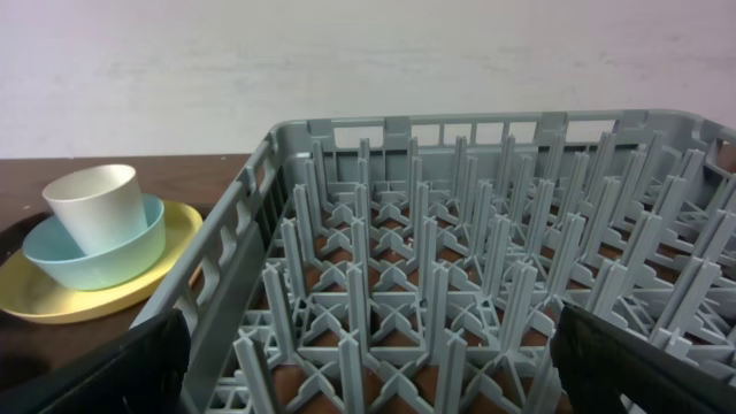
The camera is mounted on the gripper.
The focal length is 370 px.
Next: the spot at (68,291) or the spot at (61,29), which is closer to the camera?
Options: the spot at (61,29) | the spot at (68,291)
the spot at (68,291)
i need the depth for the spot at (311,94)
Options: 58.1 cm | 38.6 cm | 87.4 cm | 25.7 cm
58.1 cm
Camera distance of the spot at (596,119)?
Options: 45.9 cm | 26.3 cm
45.9 cm
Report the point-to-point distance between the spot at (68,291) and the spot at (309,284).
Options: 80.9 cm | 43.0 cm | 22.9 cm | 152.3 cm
22.9 cm
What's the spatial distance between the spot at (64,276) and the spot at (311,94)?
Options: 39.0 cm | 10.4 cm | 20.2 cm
39.0 cm
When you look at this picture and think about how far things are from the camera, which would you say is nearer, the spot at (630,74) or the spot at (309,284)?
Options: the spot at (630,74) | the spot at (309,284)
the spot at (309,284)
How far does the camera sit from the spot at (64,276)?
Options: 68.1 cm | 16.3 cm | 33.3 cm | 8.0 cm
33.3 cm
